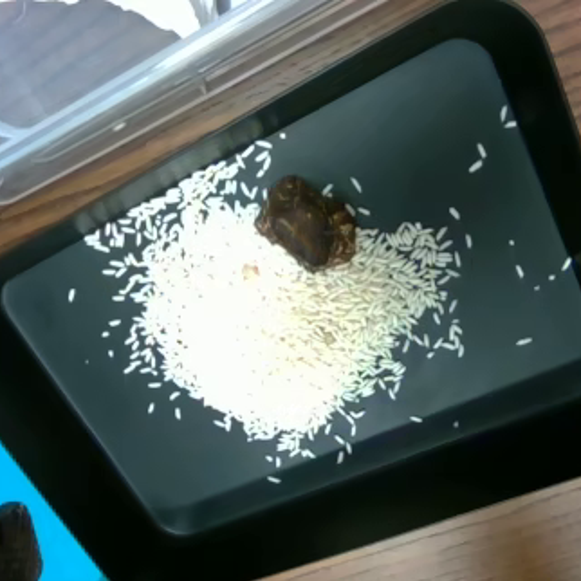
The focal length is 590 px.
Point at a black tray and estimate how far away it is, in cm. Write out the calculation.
Pixel: (542, 412)
Edge pixels: (216, 133), (359, 544)
Span in pixels = √((359 - 216)² + (544 - 133)²) = 435 px
Physical span ≈ 19.4 cm
Distance from the camera = focal length · physical span / span in pixels = 590 · 19.4 / 435 = 26.3 cm
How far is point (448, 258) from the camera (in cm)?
25.3
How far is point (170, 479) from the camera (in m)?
0.32
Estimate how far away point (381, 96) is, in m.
0.23
